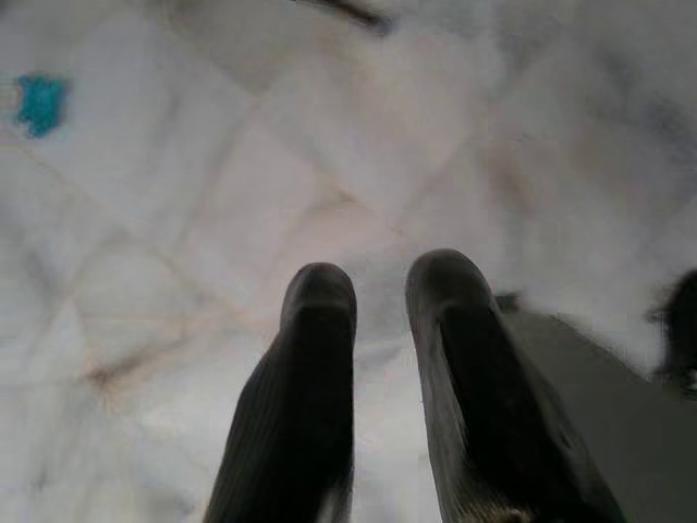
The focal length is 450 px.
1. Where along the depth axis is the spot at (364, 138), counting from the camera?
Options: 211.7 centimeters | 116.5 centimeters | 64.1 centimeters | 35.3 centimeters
64.1 centimeters
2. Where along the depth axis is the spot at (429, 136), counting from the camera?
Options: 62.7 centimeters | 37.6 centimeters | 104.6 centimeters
62.7 centimeters
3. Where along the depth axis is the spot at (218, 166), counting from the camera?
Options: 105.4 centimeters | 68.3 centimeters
68.3 centimeters
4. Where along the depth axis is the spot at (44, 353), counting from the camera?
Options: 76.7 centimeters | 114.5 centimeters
76.7 centimeters
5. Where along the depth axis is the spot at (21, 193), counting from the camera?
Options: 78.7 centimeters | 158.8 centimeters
78.7 centimeters
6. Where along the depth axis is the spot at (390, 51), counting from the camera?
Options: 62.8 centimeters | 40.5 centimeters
62.8 centimeters
